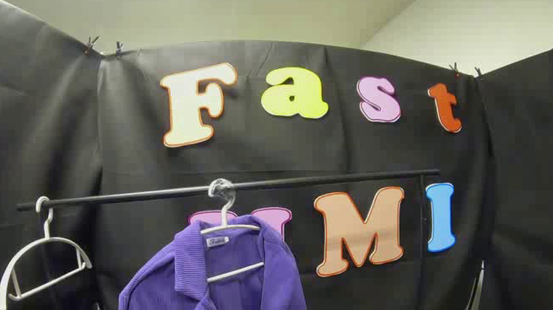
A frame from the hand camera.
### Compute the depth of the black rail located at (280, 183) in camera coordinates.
roughly 46.4 cm

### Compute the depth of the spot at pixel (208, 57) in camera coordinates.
roughly 91.8 cm

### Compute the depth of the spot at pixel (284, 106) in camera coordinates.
roughly 86.7 cm

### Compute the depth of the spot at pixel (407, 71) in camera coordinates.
roughly 98.3 cm

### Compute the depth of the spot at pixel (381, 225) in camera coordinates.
roughly 77.3 cm

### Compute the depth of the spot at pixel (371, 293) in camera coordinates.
roughly 72.6 cm

